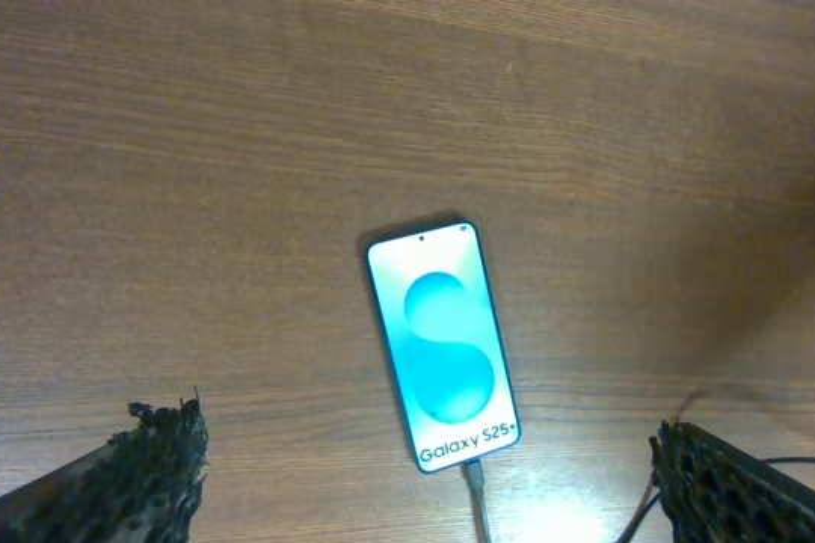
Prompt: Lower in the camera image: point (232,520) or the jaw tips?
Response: Point (232,520) is lower in the camera image.

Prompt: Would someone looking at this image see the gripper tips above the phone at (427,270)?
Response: No.

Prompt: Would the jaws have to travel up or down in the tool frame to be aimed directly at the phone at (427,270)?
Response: Go down.

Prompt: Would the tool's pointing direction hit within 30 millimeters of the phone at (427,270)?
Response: No

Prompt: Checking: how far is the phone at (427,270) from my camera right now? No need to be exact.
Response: Close to 315 millimeters.

